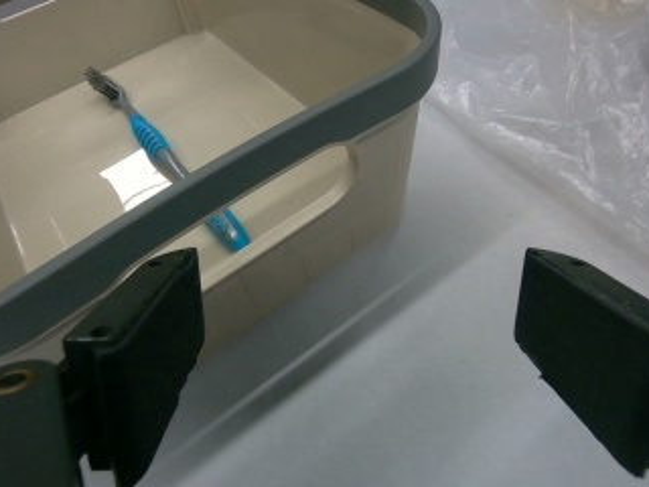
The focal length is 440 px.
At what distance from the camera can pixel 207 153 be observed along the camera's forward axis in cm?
25.1

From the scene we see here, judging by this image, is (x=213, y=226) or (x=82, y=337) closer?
(x=82, y=337)

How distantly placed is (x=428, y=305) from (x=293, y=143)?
0.095 meters

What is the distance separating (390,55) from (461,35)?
144mm

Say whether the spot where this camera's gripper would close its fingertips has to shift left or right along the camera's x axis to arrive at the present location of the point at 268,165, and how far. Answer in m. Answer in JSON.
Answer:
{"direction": "left", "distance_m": 0.026}

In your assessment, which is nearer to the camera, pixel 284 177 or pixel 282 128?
pixel 282 128

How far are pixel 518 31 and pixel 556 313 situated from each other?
0.269m

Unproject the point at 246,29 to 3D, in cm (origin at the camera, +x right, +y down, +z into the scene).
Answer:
(-4.9, -13.5, 27.7)

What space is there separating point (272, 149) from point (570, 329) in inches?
3.30

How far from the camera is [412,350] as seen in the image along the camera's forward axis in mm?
172

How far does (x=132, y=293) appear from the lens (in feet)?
0.254

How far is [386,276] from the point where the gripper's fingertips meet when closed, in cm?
8.1

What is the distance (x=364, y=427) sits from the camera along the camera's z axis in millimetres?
157

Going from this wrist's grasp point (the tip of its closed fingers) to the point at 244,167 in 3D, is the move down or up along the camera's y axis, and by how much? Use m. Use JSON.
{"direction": "up", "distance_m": 0.028}

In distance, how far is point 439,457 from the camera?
5.84 inches

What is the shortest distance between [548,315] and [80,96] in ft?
1.058

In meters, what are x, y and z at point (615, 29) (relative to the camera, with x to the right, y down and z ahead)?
(0.187, -0.137, 0.280)

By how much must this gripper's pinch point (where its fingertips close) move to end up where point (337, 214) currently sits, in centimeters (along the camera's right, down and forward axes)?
(-0.5, -1.9, 5.0)

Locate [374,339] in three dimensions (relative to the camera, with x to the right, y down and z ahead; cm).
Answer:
(2.0, 3.9, 17.6)

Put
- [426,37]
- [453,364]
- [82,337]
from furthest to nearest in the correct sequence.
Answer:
1. [453,364]
2. [426,37]
3. [82,337]

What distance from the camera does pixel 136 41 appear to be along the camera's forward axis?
1.049 ft

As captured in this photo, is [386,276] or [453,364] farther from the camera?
[386,276]

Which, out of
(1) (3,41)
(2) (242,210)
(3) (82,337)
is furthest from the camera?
(1) (3,41)

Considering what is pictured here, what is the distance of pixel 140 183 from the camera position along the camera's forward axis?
9.55 inches

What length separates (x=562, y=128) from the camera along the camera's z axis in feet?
0.768

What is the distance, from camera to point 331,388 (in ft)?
0.545

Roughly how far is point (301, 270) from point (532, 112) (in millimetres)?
164
